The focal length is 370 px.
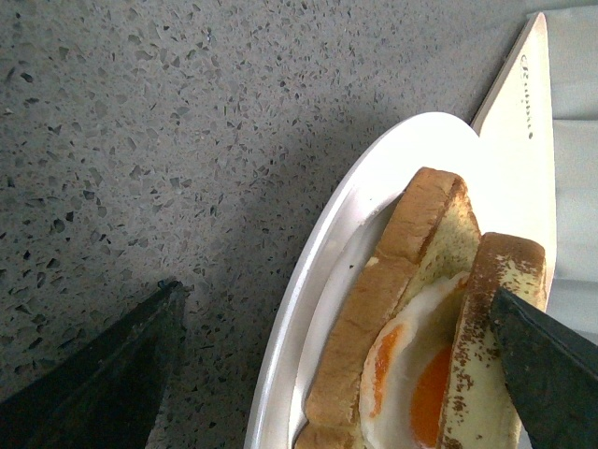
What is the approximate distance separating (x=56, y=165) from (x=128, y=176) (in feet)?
0.049

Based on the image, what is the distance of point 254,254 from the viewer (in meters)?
0.119

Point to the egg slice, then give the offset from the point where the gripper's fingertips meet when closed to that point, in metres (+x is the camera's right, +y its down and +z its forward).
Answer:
(381, 369), offset (0.019, 0.025, 0.021)

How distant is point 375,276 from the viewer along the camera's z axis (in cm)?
14.4

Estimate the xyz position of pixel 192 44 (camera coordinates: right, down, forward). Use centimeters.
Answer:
(-2.8, -4.9, 9.7)

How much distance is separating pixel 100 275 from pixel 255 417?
0.047 meters

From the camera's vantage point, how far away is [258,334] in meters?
0.123

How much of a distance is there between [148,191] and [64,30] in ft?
0.120

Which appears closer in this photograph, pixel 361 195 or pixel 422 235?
pixel 361 195

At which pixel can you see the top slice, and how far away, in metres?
(491, 319), 0.103 metres

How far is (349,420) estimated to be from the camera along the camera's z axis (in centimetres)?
12.8

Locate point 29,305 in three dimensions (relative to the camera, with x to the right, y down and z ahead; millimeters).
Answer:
(-55, 15, 75)

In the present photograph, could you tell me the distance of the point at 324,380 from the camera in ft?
0.443

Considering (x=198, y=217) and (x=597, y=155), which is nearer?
(x=198, y=217)

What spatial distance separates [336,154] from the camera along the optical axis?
149 millimetres

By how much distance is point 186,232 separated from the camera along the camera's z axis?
100mm

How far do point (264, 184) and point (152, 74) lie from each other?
0.046m

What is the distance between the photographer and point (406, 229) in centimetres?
14.3

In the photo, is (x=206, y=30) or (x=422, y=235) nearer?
(x=206, y=30)
